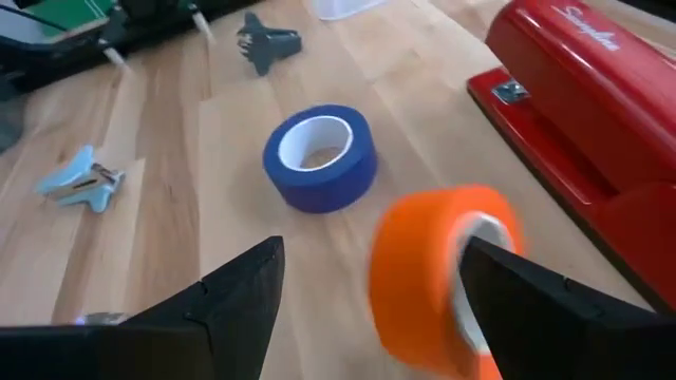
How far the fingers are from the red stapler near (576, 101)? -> approx 103 mm
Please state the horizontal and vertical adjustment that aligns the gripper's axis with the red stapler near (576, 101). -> right by 83 mm / up by 42 mm
